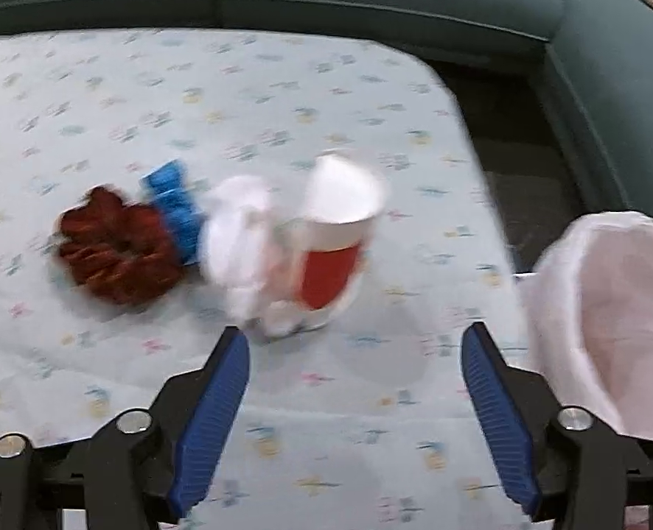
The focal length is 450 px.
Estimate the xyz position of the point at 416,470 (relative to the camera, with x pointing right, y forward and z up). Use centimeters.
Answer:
(5.0, 23.9, -12.0)

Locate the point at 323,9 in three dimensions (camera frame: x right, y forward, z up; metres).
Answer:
(-0.011, 0.703, 0.445)

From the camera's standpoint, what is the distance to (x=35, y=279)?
0.25 metres

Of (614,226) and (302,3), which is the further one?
(302,3)

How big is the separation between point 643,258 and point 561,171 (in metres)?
0.77

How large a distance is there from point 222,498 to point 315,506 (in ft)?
0.16

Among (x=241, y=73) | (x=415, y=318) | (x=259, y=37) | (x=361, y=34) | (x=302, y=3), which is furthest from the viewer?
(x=361, y=34)

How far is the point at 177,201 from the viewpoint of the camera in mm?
274

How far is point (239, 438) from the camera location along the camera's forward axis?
0.23 meters

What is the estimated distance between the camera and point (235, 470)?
22.5cm

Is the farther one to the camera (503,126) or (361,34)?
(503,126)

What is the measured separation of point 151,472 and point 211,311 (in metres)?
0.20

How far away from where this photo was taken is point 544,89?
836 millimetres

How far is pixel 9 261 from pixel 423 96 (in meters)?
0.37

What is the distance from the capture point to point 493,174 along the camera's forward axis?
3.223 ft

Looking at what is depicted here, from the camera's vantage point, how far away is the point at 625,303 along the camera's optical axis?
0.40 meters

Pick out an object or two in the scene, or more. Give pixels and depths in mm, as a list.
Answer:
- dark red scrunchie (119, 255): 248 mm
- bin (639, 310): 395 mm
- crumpled white tissue (245, 251): 254 mm

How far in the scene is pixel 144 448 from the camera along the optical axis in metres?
0.07
